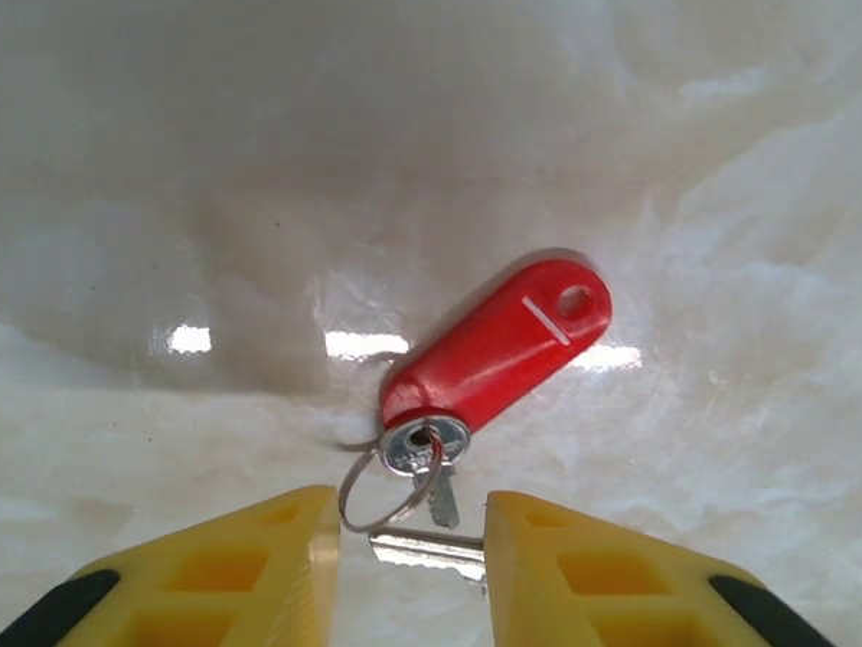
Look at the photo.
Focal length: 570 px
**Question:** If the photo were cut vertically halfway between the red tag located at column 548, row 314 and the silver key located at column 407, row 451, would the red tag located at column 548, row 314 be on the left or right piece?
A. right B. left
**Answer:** A.

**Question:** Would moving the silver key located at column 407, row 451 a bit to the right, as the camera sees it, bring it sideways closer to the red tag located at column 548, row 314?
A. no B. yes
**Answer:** B.

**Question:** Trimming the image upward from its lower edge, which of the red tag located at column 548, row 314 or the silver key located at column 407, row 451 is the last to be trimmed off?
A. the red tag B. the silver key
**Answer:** A.

